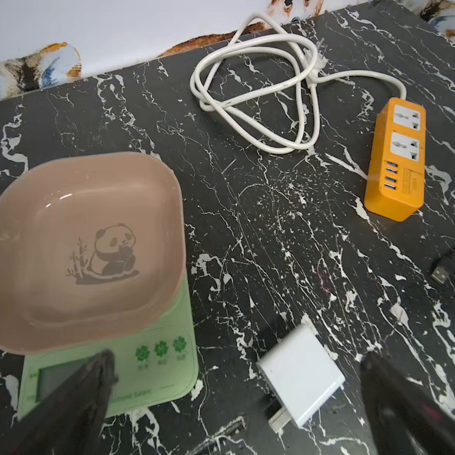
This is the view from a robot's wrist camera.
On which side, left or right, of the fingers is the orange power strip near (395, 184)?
right
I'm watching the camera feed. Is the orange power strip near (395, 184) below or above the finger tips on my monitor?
Above
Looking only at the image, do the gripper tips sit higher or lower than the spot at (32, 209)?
Lower
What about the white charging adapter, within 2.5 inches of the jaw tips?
Nope
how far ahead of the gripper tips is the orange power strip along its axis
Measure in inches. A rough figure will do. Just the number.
8
